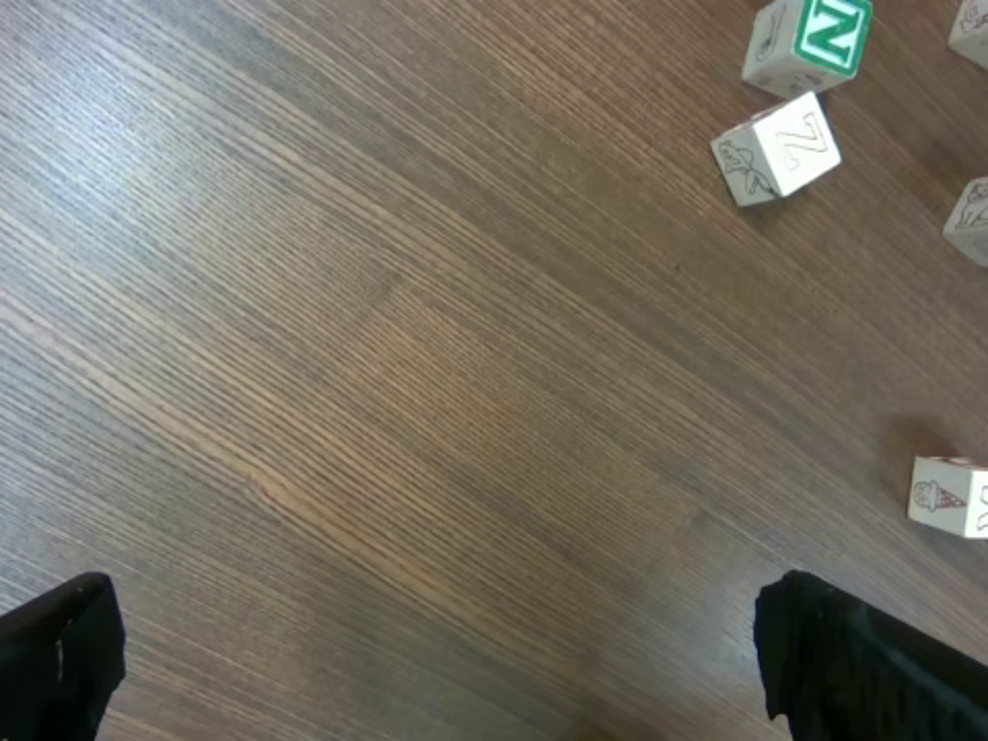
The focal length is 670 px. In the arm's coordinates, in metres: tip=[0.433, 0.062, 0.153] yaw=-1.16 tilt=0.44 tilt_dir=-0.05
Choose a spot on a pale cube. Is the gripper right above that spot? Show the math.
Pale cube: pixel (968, 495)
Going straight down, the gripper lands at: (359, 432)
Gap right in the image ≈ 0.257 m
Gap up in the image ≈ -0.028 m
Image right, in the arm's axes = (cos(yaw), sin(yaw)) = (cos(-1.16), sin(-1.16)) = (0.399, -0.917)
Image up, in the arm's axes = (-sin(yaw), cos(yaw)) = (0.917, 0.399)
Move = gap right × image right + gap up × image up = 0.257 × (0.399, -0.917) + (-0.028) × (0.917, 0.399) = (0.077, -0.247) m
Goal = tip + move = (0.433, 0.062) + (0.077, -0.247) = (0.510, -0.185) m
Length of the move = √(0.077² + (-0.247)²) = 0.259 m
Lined up (within 0.02 m)? 0.259 ≥ 0.02, so no
